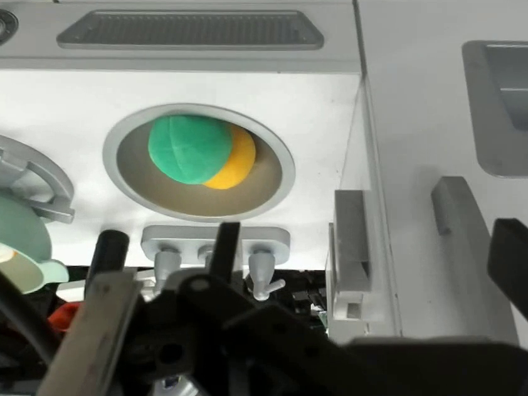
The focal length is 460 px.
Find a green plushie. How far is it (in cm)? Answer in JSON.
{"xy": [190, 137], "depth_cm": 34.4}
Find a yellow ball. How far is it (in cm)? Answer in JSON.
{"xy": [234, 171], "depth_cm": 40.8}
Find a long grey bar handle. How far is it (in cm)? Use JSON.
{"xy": [463, 231], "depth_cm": 21.5}
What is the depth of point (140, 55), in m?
0.318
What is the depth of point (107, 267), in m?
0.469
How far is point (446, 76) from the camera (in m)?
0.316
